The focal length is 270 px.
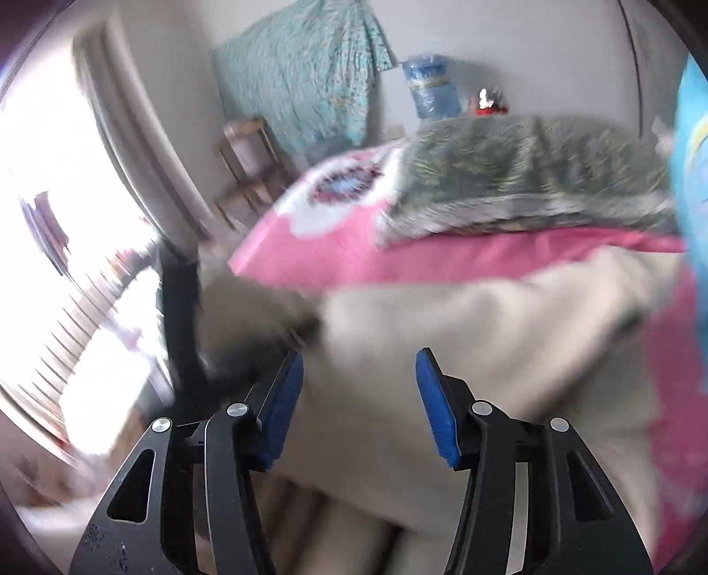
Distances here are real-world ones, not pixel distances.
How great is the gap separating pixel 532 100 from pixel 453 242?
1.582 m

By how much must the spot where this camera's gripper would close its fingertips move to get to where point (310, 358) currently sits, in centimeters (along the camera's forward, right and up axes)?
(7.8, -4.2, -1.7)

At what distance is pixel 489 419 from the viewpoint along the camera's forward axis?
0.069m

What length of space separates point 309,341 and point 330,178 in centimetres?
34.1

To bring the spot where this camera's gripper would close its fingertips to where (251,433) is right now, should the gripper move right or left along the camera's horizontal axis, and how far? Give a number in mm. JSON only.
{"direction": "left", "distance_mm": 33}

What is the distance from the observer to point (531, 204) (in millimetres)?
224

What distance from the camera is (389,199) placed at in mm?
294

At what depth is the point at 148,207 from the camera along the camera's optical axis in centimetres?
142.6

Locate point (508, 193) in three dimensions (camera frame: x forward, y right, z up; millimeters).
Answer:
(231, 144, 96)

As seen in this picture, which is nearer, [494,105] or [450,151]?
[450,151]

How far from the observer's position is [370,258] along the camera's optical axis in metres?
0.288

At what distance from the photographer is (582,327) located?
13.8 centimetres

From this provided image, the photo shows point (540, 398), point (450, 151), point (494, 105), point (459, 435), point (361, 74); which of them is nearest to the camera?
point (459, 435)

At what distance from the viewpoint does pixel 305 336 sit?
0.733ft

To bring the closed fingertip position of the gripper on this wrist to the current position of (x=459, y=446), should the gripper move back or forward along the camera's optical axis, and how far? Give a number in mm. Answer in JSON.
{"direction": "back", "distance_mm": 65}

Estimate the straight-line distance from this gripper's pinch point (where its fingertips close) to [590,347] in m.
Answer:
0.147

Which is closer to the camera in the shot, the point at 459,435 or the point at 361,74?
the point at 459,435

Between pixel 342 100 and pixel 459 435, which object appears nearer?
pixel 459 435

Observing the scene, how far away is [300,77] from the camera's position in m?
1.374

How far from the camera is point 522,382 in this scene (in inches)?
5.38

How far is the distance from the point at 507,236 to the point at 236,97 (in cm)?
224.8

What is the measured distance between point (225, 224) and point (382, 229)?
5.590ft

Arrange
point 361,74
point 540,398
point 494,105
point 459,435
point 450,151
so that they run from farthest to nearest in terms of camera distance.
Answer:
point 361,74, point 494,105, point 450,151, point 540,398, point 459,435

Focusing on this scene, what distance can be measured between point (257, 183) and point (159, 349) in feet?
4.843

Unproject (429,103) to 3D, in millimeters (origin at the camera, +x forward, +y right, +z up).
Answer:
(1153, 351, 979)

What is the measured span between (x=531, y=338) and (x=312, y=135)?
6.434 ft

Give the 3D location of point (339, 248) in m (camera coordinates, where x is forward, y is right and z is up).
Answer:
(0.319, -0.027, 0.049)
